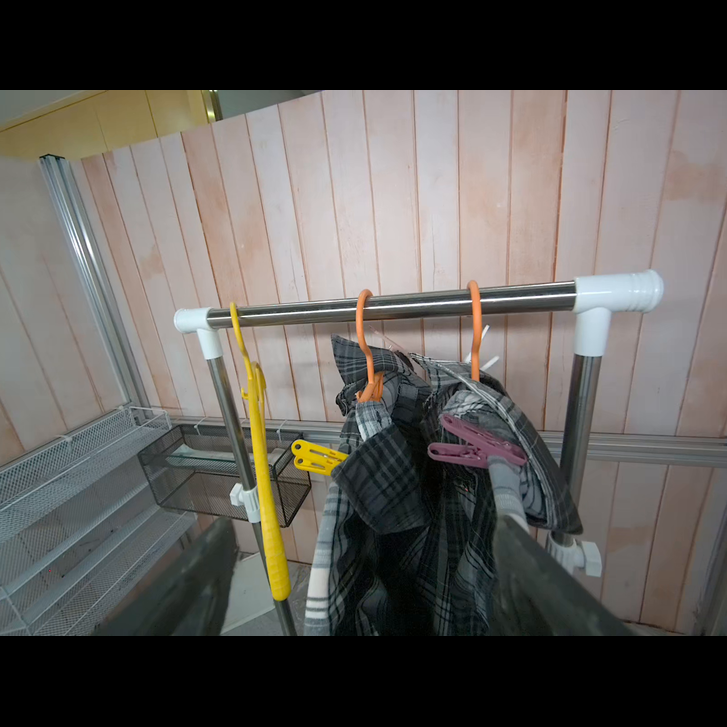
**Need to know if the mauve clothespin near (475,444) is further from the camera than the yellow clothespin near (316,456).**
No.

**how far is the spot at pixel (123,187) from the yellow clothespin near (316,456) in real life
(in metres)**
I get 0.718 metres.

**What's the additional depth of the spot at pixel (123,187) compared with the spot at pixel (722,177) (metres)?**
I'd say 0.258 metres.

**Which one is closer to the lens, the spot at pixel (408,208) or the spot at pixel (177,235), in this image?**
the spot at pixel (408,208)

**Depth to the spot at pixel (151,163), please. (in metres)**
It's roughly 0.598 metres from the lens.

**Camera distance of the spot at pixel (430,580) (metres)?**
About 0.069 metres from the camera.

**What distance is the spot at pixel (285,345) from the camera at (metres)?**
0.665 metres or so.

